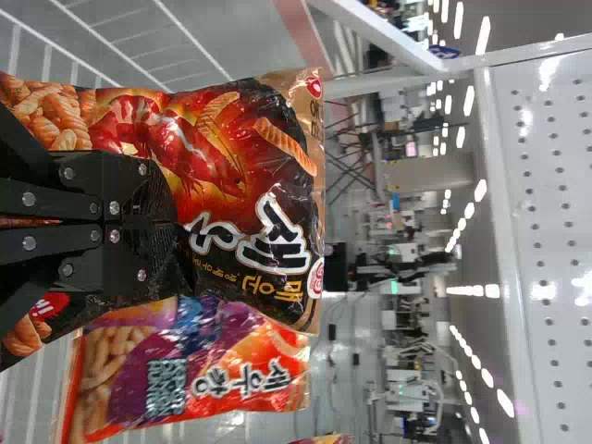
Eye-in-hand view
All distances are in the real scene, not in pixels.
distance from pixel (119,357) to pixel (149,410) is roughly 5 centimeters
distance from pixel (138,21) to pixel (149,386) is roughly 30 centimeters
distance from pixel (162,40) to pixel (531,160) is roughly 35 centimeters
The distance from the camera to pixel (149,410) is 30 centimeters.
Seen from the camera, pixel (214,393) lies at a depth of 31 centimeters.
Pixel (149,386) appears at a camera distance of 30 centimeters.
